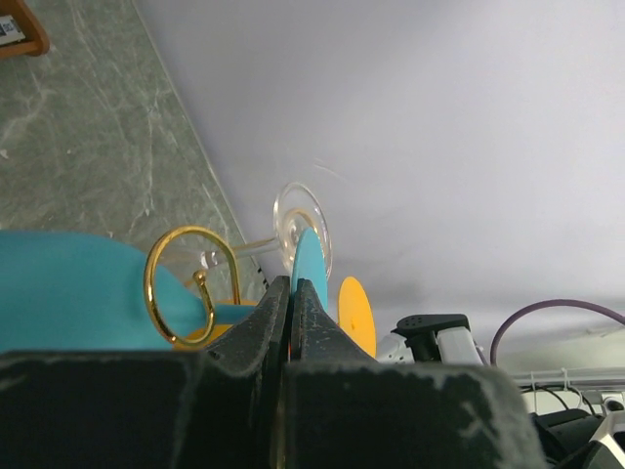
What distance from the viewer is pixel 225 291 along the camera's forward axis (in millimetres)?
705

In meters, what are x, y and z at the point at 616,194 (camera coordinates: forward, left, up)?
(0.668, -0.540, 0.075)

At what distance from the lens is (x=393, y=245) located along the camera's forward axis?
0.791 metres

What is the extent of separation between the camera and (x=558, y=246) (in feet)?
2.402

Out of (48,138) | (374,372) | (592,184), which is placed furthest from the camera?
(592,184)

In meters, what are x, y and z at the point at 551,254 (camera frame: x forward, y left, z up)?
(0.742, -0.470, -0.034)

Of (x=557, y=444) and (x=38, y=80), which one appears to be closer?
(x=557, y=444)

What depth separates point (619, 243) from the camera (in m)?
0.712

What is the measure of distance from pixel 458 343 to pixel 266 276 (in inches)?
17.33

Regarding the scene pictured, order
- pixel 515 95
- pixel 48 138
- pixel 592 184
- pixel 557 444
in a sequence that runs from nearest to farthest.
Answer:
pixel 557 444
pixel 48 138
pixel 515 95
pixel 592 184

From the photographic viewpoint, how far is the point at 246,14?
657 mm

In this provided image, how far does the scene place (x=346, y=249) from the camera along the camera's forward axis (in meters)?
0.816

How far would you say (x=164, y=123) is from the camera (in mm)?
653

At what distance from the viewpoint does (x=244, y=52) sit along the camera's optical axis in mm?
685

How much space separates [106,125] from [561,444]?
2.201 feet

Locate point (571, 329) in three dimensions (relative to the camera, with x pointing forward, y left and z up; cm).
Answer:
(82.3, -56.7, -20.2)

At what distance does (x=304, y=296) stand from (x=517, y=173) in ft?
2.238

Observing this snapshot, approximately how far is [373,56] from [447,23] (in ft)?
0.400

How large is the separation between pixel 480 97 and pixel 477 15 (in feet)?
0.401

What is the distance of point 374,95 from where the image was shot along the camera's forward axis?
66.5cm

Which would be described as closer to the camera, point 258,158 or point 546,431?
point 546,431

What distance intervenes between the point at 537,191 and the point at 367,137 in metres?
0.322

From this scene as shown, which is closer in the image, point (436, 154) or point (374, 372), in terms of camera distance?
point (374, 372)
